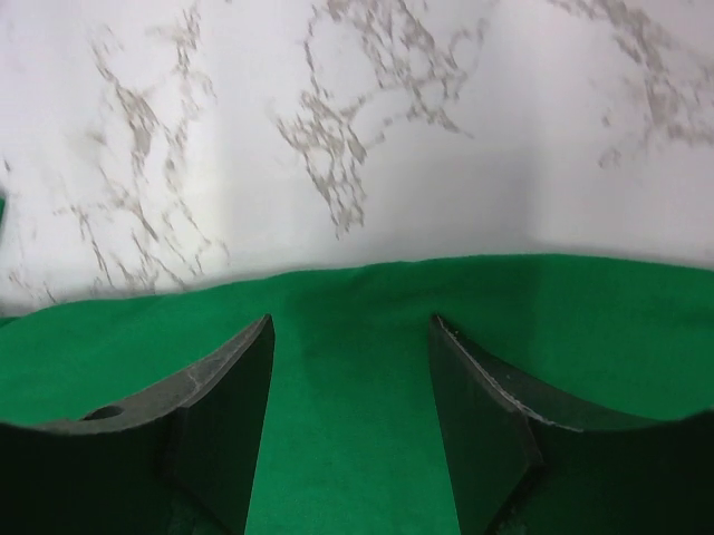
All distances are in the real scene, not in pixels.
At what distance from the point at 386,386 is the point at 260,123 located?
10.6 cm

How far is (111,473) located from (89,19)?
0.19 metres

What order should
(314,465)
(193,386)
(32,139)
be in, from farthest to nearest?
(32,139) > (314,465) > (193,386)

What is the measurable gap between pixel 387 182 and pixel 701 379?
0.373 feet

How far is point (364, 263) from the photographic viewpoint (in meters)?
0.16

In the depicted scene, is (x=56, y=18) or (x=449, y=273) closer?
(x=449, y=273)

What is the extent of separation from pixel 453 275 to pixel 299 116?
7.8cm

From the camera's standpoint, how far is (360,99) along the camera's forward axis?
150 millimetres

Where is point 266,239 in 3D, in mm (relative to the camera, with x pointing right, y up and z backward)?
(-34, 11, -165)

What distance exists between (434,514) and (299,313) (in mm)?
86

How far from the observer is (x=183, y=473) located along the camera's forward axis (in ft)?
0.24

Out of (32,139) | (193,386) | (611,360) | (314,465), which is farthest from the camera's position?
(32,139)

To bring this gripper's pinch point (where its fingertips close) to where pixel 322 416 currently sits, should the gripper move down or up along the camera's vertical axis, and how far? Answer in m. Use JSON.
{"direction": "down", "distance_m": 0.034}

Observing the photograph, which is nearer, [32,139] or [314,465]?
[314,465]

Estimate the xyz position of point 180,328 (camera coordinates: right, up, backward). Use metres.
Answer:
(-0.069, -0.024, -0.171)

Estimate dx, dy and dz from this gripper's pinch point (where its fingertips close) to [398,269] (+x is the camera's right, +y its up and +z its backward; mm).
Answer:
(17, 21, 0)

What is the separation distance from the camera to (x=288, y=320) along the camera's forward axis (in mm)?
159

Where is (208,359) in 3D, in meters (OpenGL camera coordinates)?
(-0.036, -0.022, -0.106)

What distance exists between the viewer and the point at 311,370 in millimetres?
160

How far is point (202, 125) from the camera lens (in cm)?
16.6

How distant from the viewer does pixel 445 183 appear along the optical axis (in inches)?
5.78

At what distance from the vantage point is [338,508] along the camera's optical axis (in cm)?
16.1

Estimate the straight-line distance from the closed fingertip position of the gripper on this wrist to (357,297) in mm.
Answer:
12

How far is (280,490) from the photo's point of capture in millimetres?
166

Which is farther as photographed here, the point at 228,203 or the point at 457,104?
the point at 228,203

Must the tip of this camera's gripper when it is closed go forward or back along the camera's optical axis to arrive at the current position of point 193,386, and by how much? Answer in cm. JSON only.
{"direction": "back", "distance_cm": 6.0}
